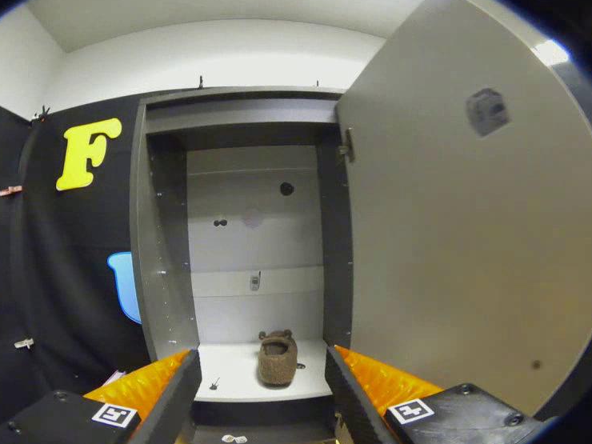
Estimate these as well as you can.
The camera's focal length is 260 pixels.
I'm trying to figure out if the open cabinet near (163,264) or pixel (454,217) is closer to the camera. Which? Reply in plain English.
Pixel (454,217) is nearer the lens.
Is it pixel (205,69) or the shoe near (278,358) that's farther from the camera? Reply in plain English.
Pixel (205,69).
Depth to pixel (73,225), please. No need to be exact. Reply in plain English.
Estimated at 62 cm.
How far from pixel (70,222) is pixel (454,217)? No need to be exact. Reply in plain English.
95 cm
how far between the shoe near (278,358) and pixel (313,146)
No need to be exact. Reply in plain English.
That's roughly 59 cm.
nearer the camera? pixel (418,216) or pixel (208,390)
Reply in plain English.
Should be pixel (418,216).
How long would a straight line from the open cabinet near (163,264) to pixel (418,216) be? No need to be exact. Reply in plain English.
~41 cm
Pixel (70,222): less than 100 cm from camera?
yep
